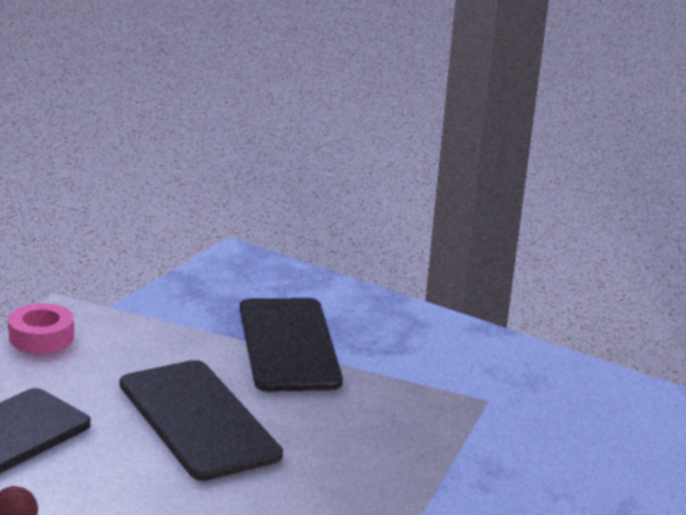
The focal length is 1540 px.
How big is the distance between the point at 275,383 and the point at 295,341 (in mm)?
75

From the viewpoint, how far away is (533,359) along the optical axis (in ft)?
4.443

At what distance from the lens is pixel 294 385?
1.275m

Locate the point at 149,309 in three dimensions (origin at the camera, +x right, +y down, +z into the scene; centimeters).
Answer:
(-17.5, 4.7, 139.3)

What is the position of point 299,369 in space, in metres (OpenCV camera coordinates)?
(-0.036, 0.094, 1.296)

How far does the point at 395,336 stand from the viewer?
1378 mm

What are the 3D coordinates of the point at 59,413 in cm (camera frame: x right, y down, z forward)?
(-22.3, 12.2, 121.1)

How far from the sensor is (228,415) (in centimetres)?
122.3

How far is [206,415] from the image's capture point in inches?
48.07

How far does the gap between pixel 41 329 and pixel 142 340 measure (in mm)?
88

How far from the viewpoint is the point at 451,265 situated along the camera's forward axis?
244.7cm

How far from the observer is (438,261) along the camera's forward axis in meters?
2.458

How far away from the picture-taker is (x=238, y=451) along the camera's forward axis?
46.36 inches

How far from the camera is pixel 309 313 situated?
138.8 centimetres
